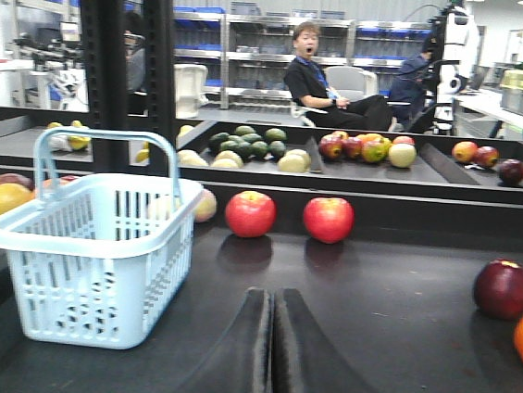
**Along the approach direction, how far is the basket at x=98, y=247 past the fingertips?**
33.5 cm

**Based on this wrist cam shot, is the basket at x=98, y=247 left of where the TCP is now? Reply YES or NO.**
YES

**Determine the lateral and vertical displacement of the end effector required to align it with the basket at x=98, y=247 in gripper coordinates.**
left 17.8 cm; down 14.1 cm

